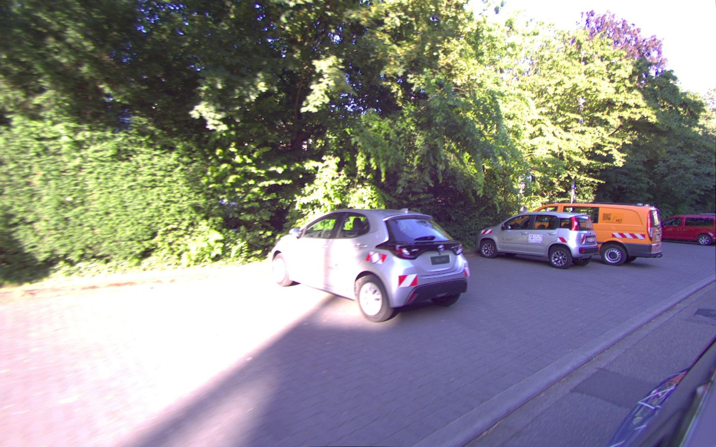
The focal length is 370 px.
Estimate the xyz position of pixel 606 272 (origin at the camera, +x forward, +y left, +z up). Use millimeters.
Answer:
(10012, -6867, -1382)

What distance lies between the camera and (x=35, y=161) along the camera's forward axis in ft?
20.1

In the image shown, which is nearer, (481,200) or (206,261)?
(206,261)

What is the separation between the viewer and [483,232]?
12562 millimetres

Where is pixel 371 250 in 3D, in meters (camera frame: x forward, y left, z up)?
(5.14, -0.26, -0.41)

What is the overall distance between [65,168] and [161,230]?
1.83 metres

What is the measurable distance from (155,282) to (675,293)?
1007 cm

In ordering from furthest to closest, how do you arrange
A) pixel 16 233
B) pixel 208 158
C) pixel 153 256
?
pixel 208 158, pixel 153 256, pixel 16 233

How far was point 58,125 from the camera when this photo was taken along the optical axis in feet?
20.8

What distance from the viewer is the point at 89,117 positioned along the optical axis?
672 centimetres

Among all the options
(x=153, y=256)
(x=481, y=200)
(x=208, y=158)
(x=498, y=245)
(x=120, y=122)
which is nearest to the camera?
(x=120, y=122)

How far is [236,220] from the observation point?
981 centimetres

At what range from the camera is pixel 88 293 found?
5.86 meters

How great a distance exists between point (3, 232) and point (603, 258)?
16001 mm

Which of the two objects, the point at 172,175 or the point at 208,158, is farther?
the point at 208,158

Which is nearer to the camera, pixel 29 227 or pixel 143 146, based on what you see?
pixel 29 227

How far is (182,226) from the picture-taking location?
7639 millimetres

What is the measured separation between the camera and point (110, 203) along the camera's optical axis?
6.77m

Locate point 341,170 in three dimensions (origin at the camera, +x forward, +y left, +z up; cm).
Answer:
(1032, 33, 131)

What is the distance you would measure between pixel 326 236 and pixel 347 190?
467cm

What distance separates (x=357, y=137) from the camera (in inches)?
279

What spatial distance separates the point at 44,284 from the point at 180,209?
2.46m

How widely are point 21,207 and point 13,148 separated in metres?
0.93
